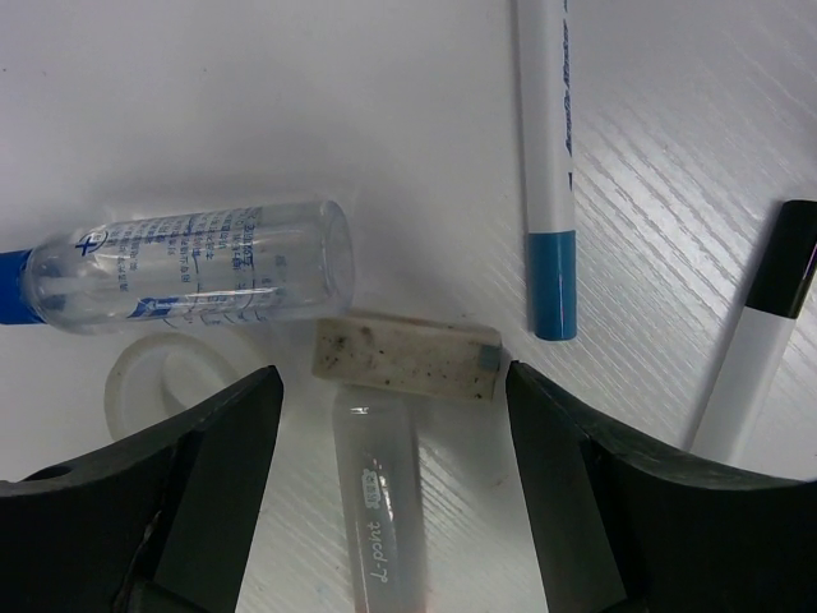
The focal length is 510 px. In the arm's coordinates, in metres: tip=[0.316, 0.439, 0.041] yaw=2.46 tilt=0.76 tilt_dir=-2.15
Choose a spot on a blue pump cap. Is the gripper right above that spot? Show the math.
Blue pump cap: at (15, 312)
Where the gripper would land: (393, 374)
Offset right in the image ≈ -0.106 m
Offset up in the image ≈ 0.021 m
Image right, in the arm's axes = (cos(yaw), sin(yaw)) = (cos(2.46), sin(2.46)) = (-0.777, 0.630)
Image up, in the arm's axes = (-sin(yaw), cos(yaw)) = (-0.630, -0.777)
Move = offset right × image right + offset up × image up = -0.106 × (-0.777, 0.630) + 0.021 × (-0.630, -0.777) = (0.069, -0.083) m
Goal = tip + move = (0.316, 0.439) + (0.069, -0.083) = (0.385, 0.356) m
Distance to move = √(0.069² + (-0.083)²) = 0.108 m
Lined up (within 0.02 m)? 0.108 ≥ 0.02, so no
